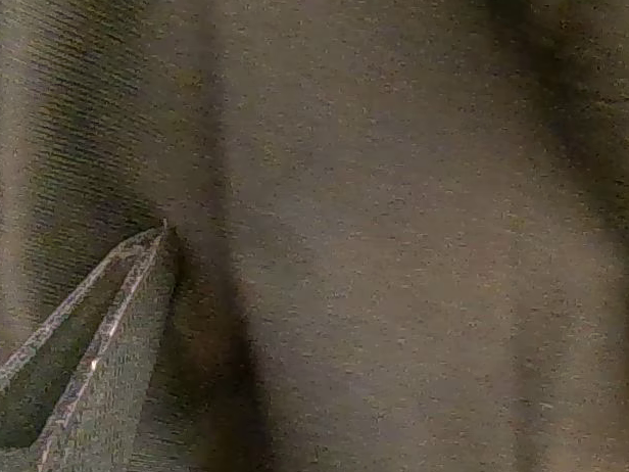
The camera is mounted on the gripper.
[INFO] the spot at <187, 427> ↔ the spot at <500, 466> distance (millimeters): 63
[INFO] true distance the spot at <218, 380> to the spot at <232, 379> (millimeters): 3
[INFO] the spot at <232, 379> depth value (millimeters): 129
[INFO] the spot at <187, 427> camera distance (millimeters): 127
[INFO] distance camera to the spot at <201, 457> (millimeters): 128
